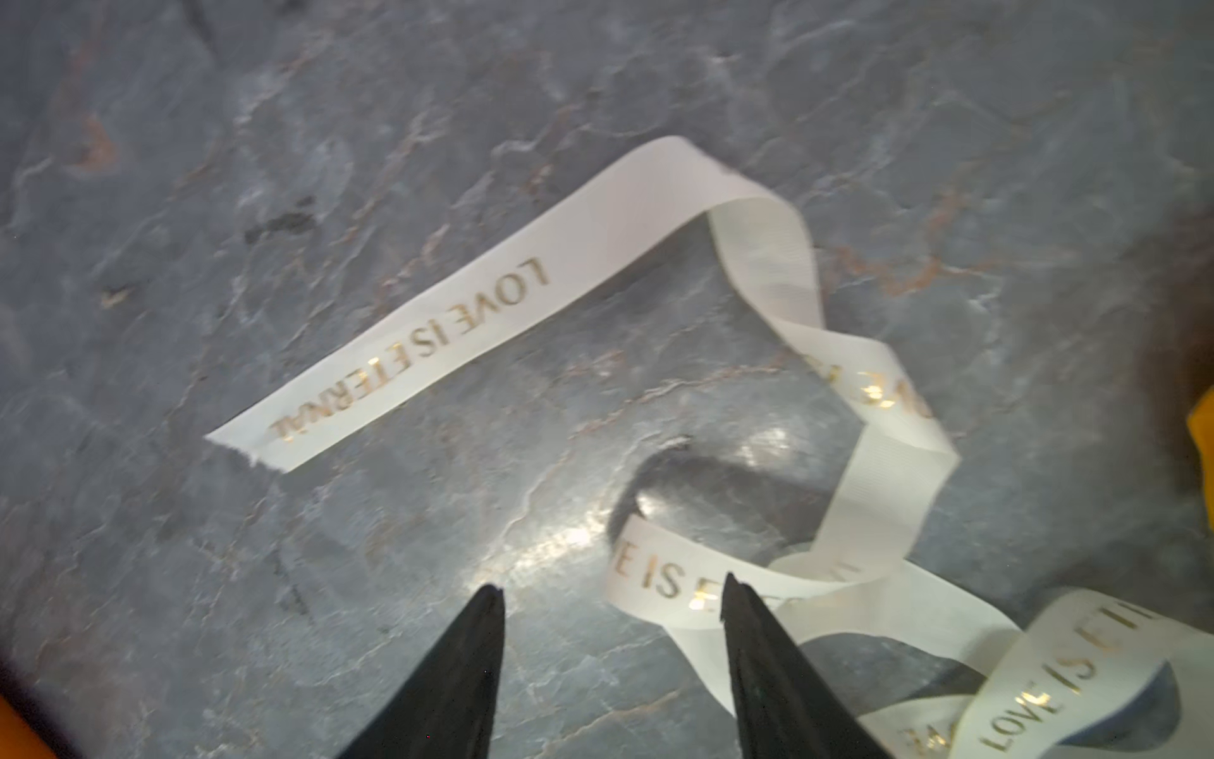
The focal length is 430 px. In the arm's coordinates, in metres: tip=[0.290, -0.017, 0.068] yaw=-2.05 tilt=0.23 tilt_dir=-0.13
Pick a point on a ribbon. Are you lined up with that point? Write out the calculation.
Ribbon: at (651, 570)
Going straight down, the gripper lands at: (622, 476)
Error right in the image ≈ 0.011 m
Error up in the image ≈ -0.015 m
Image right, in the arm's axes = (cos(yaw), sin(yaw)) = (cos(-2.05), sin(-2.05)) = (-0.461, -0.887)
Image up, in the arm's axes = (-sin(yaw), cos(yaw)) = (0.887, -0.461)
Move = error right · image right + error up · image up = 0.011 · (-0.461, -0.887) + (-0.015) · (0.887, -0.461) = (-0.018, -0.003) m
Target = tip + move = (0.290, -0.017) + (-0.018, -0.003) = (0.272, -0.020) m
Distance to move = √((-0.018)² + (-0.003)²) = 0.018 m
Lined up (within 0.02 m)? 0.018 < 0.02, so yes
